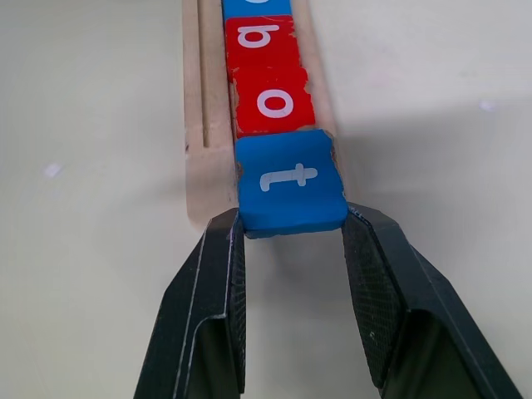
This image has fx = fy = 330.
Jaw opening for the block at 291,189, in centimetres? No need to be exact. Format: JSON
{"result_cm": 3}
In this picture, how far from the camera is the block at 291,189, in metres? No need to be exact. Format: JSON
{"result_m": 0.10}
